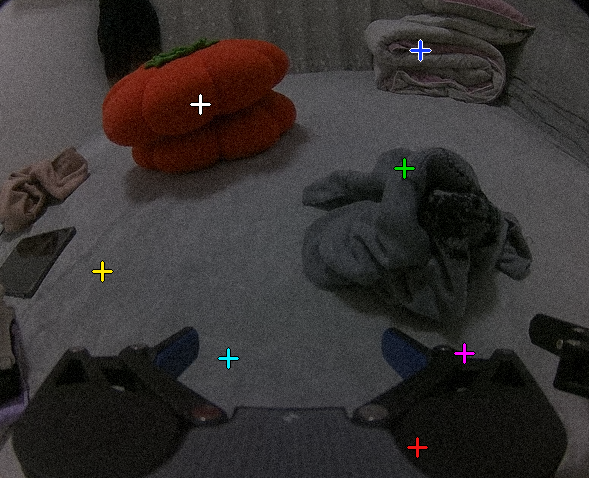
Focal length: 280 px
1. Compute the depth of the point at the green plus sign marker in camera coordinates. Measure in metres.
0.197 m
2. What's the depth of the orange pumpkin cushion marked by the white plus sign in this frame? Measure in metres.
0.373 m
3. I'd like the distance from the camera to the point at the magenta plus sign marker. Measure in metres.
0.191 m
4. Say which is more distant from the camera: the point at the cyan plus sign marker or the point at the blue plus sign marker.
The point at the blue plus sign marker
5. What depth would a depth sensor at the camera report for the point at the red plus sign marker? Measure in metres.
0.041 m
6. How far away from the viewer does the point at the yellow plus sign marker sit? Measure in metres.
0.318 m
